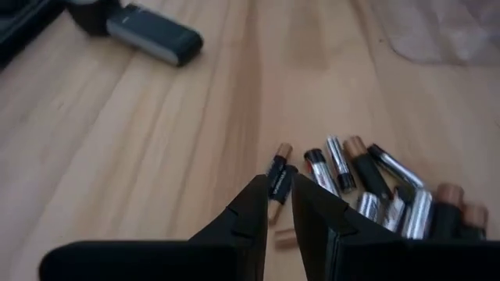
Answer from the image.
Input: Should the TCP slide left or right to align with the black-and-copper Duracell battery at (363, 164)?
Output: Right
